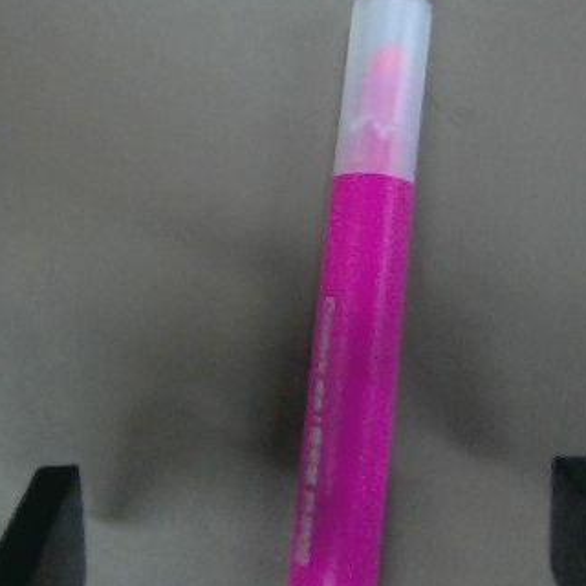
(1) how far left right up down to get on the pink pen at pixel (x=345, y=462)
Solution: right by 0.005 m / up by 0.009 m
